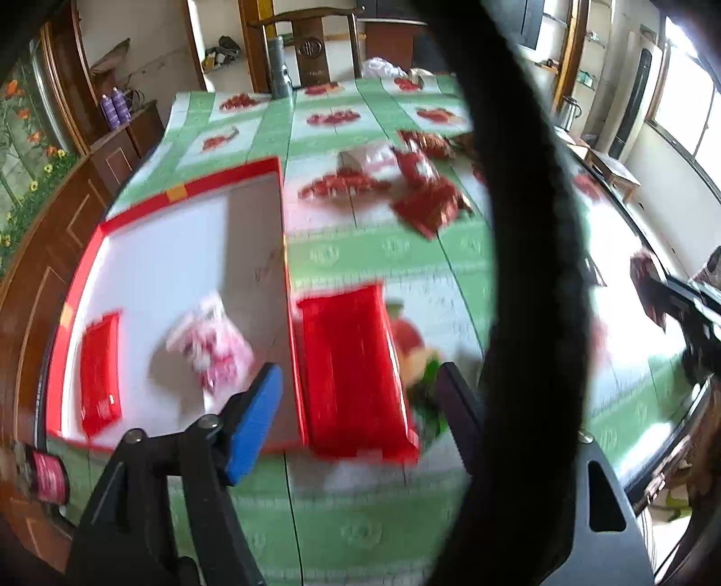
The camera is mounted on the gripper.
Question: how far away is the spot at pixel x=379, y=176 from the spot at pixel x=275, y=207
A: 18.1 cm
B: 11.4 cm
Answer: B

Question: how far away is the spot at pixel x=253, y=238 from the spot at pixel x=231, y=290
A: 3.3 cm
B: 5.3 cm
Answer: B

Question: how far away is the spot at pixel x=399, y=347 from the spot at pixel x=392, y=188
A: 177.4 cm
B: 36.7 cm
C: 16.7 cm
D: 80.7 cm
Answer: C

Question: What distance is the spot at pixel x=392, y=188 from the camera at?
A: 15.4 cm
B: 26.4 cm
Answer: B

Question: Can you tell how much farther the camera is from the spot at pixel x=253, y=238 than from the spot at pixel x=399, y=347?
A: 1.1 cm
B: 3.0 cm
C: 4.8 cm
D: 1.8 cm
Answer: C

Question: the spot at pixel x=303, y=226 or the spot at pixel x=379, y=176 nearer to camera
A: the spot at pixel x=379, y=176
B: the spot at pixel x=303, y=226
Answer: B

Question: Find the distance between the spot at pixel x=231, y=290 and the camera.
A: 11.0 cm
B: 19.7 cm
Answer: B

